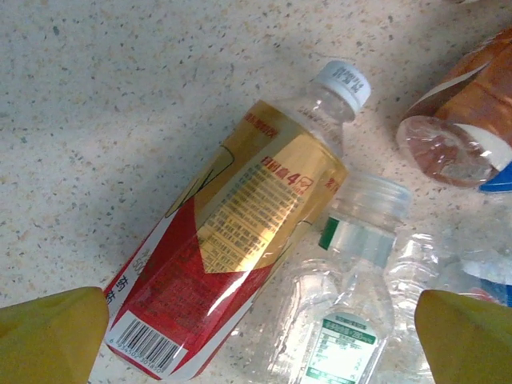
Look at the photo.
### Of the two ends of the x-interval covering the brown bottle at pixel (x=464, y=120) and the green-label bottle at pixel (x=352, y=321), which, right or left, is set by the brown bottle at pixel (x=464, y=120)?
Right.

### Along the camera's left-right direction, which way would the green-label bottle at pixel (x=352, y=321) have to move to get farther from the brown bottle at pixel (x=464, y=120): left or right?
Left.

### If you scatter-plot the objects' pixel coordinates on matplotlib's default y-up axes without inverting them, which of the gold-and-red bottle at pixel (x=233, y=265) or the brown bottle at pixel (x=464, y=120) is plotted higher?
The gold-and-red bottle.

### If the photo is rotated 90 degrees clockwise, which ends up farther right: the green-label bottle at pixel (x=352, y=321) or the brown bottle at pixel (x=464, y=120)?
The brown bottle.

